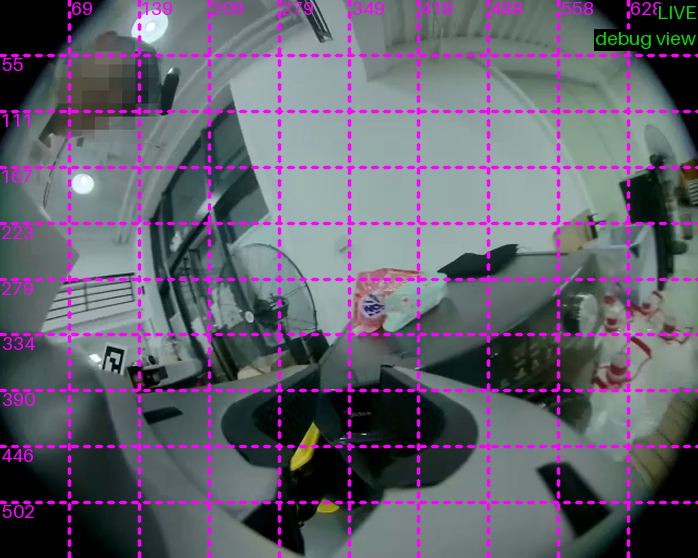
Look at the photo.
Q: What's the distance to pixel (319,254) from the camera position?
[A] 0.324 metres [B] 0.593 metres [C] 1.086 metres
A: C
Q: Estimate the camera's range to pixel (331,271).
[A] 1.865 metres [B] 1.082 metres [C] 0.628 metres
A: B
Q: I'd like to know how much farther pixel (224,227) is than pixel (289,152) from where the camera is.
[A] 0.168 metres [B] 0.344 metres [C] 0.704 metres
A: C
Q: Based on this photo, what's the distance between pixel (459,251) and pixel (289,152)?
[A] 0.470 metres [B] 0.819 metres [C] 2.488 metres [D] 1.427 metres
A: D
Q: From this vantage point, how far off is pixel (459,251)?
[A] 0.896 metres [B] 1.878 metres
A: A
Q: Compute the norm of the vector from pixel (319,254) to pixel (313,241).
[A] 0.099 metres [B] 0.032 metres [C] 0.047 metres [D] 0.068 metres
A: A
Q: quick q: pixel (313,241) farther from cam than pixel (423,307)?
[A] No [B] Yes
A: B
